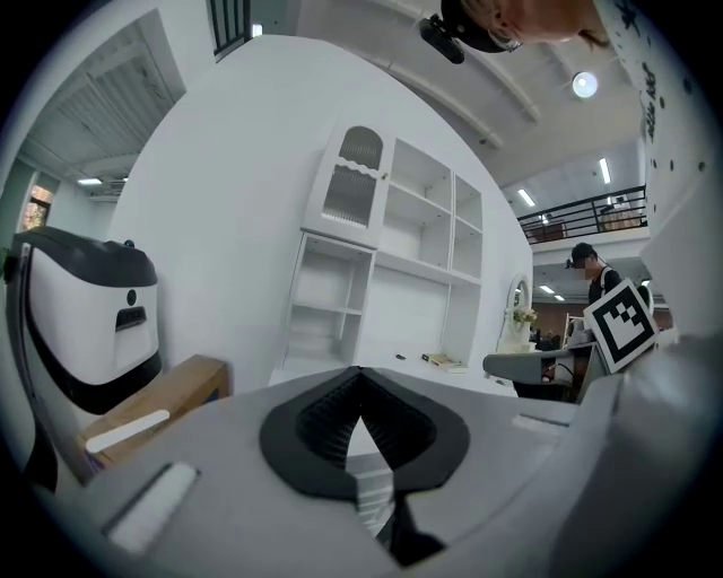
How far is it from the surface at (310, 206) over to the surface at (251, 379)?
~31.8 inches
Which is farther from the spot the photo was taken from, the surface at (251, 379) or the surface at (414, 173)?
the surface at (414, 173)
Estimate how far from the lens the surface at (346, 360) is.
~26.9 inches
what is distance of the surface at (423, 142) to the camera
~41.2 inches
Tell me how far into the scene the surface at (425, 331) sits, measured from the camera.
~39.7 inches
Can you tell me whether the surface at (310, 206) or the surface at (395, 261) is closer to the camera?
the surface at (310, 206)
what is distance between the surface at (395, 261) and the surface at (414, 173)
~25.1 inches
